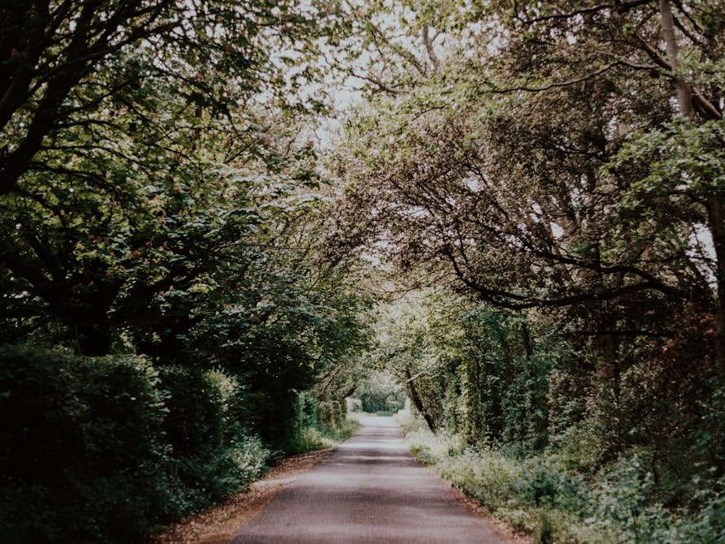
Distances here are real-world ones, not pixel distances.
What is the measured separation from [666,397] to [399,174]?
6620 millimetres

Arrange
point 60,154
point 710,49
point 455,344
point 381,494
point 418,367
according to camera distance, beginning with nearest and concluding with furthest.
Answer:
point 60,154, point 710,49, point 381,494, point 455,344, point 418,367

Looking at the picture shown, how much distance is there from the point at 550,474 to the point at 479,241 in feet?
16.5

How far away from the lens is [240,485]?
13.3 m

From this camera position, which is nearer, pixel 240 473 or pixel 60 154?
pixel 60 154

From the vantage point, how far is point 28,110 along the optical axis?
6.99m

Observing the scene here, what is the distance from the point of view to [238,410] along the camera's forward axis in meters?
16.6

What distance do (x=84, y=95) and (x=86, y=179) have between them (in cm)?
152

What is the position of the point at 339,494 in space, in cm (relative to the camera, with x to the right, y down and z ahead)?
(-55, 539, 1281)

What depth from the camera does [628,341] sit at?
11.9m

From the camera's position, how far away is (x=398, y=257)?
11.2 m

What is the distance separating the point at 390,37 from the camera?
43.1 ft

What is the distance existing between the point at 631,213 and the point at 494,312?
231 inches

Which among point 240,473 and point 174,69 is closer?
point 174,69

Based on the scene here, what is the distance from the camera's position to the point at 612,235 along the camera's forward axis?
9112mm

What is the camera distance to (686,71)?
305 inches

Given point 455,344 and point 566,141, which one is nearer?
point 566,141

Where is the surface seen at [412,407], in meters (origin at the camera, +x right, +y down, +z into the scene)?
(4.30, 11.55, 45.13)

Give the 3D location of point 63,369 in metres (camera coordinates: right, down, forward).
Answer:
(-3.98, 1.29, 7.03)

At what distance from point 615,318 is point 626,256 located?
1393 millimetres

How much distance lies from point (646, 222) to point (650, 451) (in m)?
4.31

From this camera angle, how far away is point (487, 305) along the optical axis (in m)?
13.9

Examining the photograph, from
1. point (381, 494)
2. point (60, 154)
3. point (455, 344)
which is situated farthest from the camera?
point (455, 344)
